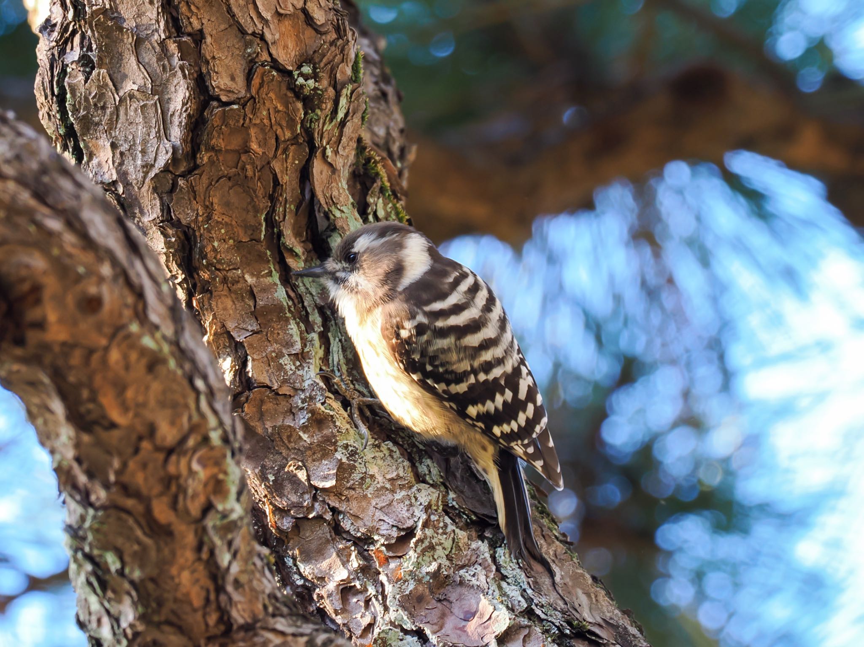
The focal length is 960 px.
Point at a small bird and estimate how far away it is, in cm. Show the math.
Position in the image: (443, 360)
Opposite edges: (355, 230), (547, 567)
Size in the image = sqrt((547 - 355)^2 + (567 - 230)^2) = 388 px
True size ≈ 13.0 cm
Distance from the camera = focal length * true size / size in the image = 960 * 13.0 / 388 = 32.2 cm
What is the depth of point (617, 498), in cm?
40.6
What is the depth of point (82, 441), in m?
0.19
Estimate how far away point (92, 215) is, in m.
0.18
